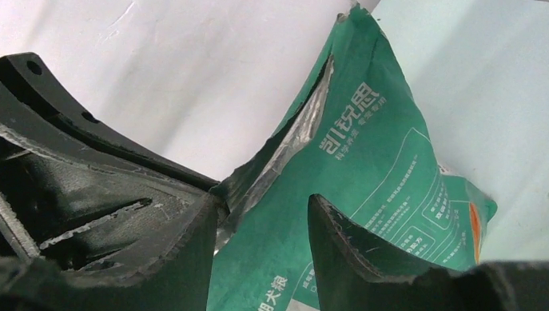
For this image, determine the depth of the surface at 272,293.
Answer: 0.196 m.
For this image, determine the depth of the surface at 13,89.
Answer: 0.146 m.
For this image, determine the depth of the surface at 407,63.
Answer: 0.537 m.
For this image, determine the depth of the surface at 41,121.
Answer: 0.133 m.
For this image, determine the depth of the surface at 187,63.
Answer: 0.536 m.
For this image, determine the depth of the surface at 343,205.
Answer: 0.188 m.
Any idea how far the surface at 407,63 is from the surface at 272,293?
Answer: 0.455 m.
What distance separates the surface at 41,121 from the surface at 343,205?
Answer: 0.147 m.
